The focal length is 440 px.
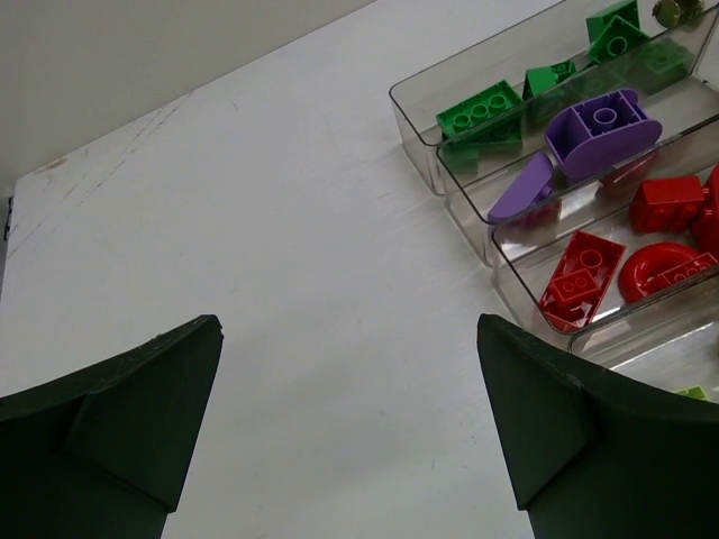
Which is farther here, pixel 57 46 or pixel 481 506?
pixel 57 46

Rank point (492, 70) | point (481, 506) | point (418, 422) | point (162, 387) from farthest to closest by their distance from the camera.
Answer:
point (492, 70) > point (418, 422) > point (481, 506) > point (162, 387)

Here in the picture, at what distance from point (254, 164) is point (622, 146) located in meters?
0.317

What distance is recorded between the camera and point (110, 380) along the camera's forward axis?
90 mm

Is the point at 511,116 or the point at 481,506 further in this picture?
the point at 511,116

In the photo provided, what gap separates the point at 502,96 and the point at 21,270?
0.502 meters

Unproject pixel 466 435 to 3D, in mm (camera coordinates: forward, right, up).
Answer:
(273, 65, -99)

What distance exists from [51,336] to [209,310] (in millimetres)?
165

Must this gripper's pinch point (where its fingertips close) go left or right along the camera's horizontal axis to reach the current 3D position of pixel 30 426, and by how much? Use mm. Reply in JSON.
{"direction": "left", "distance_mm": 45}

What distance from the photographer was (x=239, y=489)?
294 millimetres

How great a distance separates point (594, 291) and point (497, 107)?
0.175 m

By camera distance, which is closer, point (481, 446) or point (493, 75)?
point (481, 446)

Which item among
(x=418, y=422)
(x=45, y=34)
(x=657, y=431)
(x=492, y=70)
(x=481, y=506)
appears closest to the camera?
(x=657, y=431)

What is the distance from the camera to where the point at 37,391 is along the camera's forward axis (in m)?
0.085

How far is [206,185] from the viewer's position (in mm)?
441

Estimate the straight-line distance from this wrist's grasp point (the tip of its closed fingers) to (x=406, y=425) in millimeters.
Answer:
162

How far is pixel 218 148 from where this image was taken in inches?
18.15

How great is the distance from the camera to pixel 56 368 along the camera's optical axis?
383 millimetres

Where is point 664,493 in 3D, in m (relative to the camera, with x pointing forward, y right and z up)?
(0.060, 0.042, -0.030)

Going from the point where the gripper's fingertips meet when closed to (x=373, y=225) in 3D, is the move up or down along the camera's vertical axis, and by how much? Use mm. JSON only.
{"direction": "up", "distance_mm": 58}

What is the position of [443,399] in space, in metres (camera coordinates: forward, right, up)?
(0.287, 0.053, -0.081)

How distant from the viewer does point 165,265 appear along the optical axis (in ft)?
1.328

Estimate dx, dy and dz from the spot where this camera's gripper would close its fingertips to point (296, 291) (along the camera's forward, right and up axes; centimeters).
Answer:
(20.5, -4.8, 0.4)

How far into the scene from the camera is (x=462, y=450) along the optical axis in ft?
0.885

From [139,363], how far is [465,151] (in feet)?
0.929

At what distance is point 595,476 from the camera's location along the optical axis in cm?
7.5

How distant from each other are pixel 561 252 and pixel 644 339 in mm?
77
